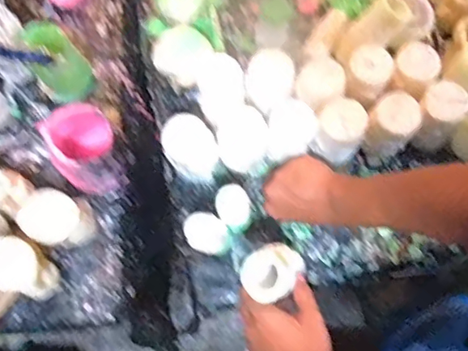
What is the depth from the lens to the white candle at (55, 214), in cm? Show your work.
Edge pixels: (14, 219), (95, 219)
Real span across the line of sight: about 10.4 cm
Span in pixels = 95 - 14 = 81 px
Focal length: about 530 px
Distance from the camera = focal length * real span / span in pixels = 530 * 10.4 / 81 = 68.0 cm
